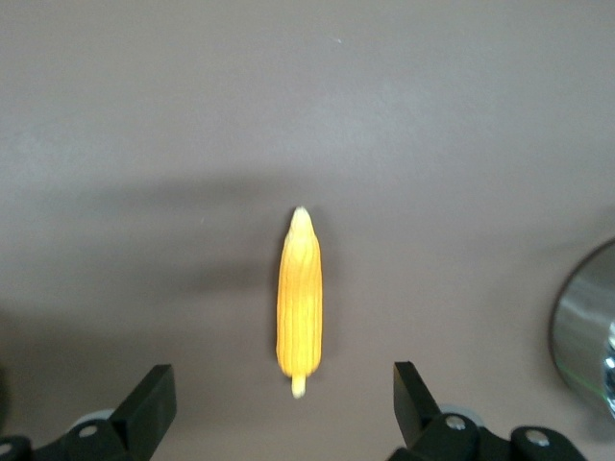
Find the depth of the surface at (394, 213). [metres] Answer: Looks like 0.405m.
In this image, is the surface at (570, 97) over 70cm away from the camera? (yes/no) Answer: No
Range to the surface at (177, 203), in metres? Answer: 0.397m.
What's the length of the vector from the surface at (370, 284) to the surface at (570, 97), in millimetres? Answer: Roughly 288mm in a straight line.
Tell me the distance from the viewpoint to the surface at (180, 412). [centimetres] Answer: Its depth is about 44.5cm.
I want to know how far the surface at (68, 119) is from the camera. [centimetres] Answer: About 37.7cm.
